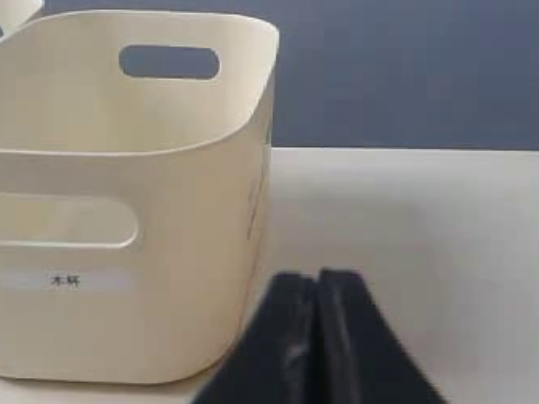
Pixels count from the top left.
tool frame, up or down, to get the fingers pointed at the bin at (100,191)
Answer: Down.
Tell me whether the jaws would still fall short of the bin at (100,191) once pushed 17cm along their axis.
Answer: Yes.
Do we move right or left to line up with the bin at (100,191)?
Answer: Left.
